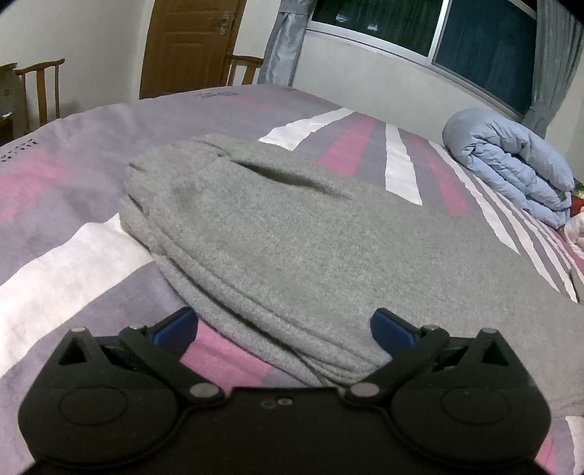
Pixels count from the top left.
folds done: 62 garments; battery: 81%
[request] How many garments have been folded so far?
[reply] 62 garments
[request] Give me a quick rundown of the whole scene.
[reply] A bedroom seen from a gripper with two black jaws at the bottom of the frame. A grey piece of fabric is spread loosely over a bed with a striped purple, pink and white cover, and a pale blue duvet is bundled at the right. Behind the bed are a brown door, wooden chairs and a window with grey curtains.
[request] What's the depth to the door at pixel (x=186, y=46) (metres)? Number only.
[reply] 1.443
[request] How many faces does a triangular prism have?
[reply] A triangular prism has five faces.
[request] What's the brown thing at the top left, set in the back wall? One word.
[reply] Door
[request] dist the spot at pixel (x=141, y=61) to the door at pixel (x=186, y=46) (metres)? Number only.
[reply] 0.460
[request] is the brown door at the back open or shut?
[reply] Looks shut
